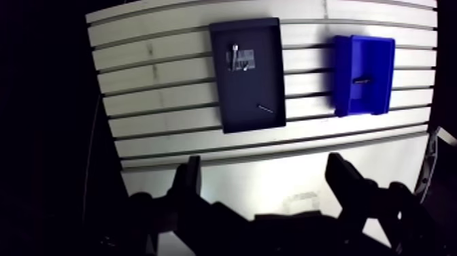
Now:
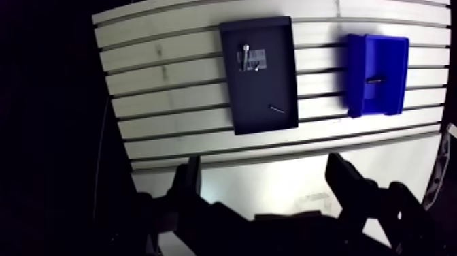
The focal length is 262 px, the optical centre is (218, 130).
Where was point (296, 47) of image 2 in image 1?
[284, 47]
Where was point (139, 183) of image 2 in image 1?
[128, 182]
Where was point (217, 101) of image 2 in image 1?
[207, 100]
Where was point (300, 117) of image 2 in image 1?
[287, 116]
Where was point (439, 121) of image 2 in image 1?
[427, 121]
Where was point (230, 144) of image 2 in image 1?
[219, 142]
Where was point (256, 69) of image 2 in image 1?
[244, 69]
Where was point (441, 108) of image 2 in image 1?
[428, 108]
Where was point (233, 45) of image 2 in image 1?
[222, 46]
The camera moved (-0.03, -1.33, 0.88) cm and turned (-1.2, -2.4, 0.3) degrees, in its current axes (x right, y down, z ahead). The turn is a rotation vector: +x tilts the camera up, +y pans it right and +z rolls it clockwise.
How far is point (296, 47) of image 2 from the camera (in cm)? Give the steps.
Same point in image 1: (284, 47)
Lens distortion: too large to triangulate
Depth by eye ≈ 46.0 cm
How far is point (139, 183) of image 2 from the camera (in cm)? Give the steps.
Same point in image 1: (128, 182)
Lens distortion: too large to triangulate
Depth by eye ≈ 57.4 cm
